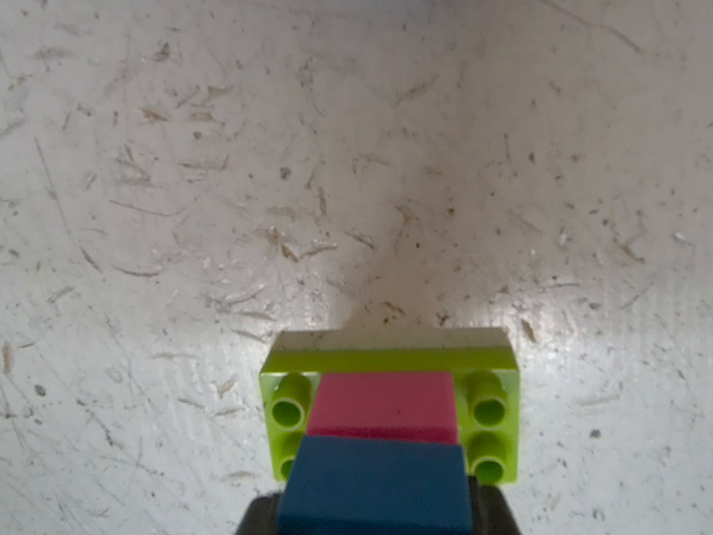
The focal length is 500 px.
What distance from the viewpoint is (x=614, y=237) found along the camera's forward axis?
0.118 meters

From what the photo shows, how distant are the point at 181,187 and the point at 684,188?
12.0 cm

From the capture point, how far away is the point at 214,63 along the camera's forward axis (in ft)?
0.370

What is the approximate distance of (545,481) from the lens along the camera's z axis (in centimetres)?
14.1

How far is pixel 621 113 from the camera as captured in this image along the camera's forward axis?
0.109m

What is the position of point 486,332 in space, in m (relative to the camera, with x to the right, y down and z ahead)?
(0.032, 0.015, 0.122)

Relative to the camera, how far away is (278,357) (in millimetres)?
117

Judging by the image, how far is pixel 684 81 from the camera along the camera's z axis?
105 mm

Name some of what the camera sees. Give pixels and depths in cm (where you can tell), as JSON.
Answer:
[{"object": "pink brick", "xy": [383, 413]}, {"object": "blue square brick", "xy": [377, 470], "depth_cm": 8.3}, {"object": "lime oblong brick", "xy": [387, 359]}]

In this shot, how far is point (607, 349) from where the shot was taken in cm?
12.7

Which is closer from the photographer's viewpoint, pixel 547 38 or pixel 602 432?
pixel 547 38

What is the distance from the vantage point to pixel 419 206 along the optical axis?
120mm

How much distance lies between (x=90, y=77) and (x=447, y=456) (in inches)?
4.35

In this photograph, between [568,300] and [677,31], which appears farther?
[568,300]

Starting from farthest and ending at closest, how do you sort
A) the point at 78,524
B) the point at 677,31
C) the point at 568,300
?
1. the point at 78,524
2. the point at 568,300
3. the point at 677,31

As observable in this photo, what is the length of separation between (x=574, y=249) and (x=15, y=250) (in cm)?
14.3

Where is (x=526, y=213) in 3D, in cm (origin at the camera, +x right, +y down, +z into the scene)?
(4.1, -1.2, 11.8)

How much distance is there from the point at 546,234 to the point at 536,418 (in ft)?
0.158
